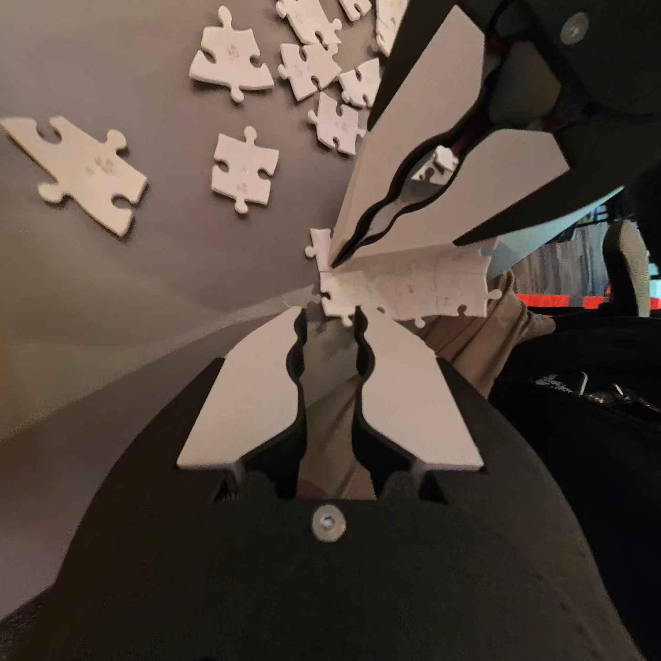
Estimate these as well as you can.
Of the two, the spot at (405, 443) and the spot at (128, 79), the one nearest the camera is the spot at (405, 443).
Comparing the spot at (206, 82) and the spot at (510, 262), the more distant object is the spot at (510, 262).
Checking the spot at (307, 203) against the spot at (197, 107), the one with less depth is the spot at (197, 107).
